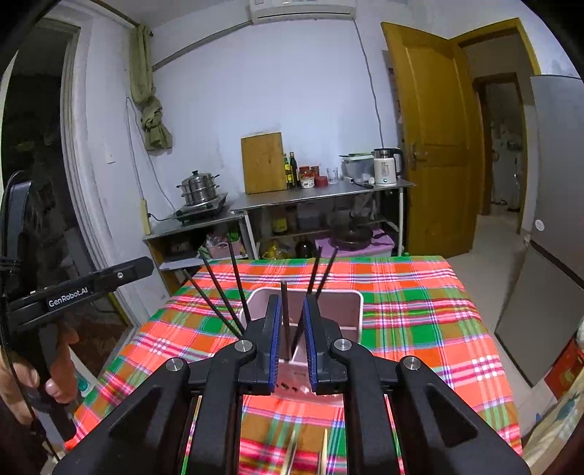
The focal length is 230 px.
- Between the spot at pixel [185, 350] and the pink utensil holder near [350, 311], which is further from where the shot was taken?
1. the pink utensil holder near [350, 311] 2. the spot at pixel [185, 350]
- 2.
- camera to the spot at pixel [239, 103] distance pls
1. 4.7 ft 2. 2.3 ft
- 1.
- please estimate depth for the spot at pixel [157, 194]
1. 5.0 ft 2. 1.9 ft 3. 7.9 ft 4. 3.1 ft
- 1.
